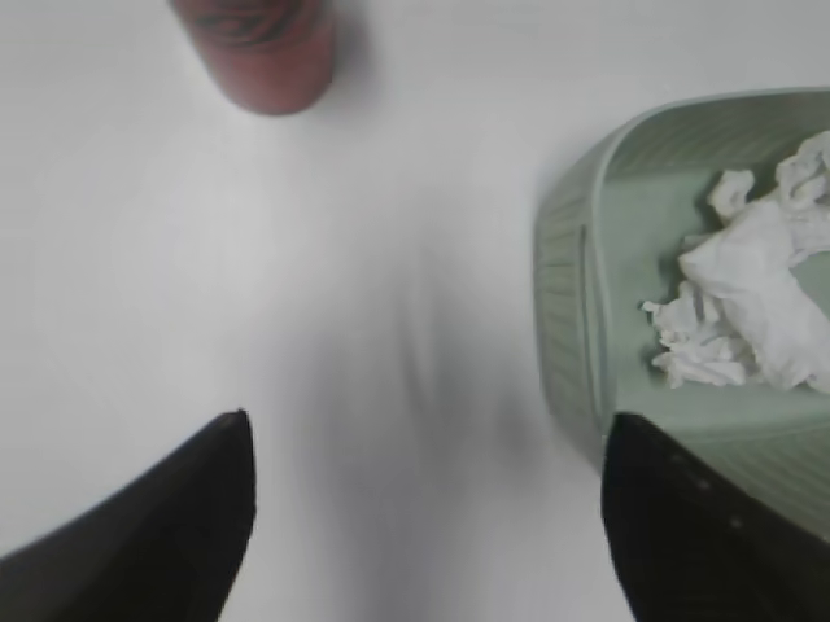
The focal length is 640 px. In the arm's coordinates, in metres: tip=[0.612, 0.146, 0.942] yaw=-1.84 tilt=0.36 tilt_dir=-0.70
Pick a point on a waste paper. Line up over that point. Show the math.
Waste paper: pixel (754, 303)
Going straight down, the gripper lands at: (364, 350)
Gap right in the image: about 0.172 m
Gap up in the image: about 0.023 m
Image right, in the arm's axes = (cos(yaw), sin(yaw)) = (cos(-1.84), sin(-1.84)) = (-0.266, -0.964)
Image up, in the arm's axes = (-sin(yaw), cos(yaw)) = (0.964, -0.266)
Move = gap right * image right + gap up * image up = 0.172 * (-0.266, -0.964) + 0.023 * (0.964, -0.266) = (-0.024, -0.172) m
Target = tip + move = (0.612, 0.146) + (-0.024, -0.172) = (0.588, -0.026) m
Length of the move = sqrt((-0.024)^2 + (-0.172)^2) = 0.174 m
Lined up to begin with (within 0.02 m)? 0.174 >= 0.02, so no
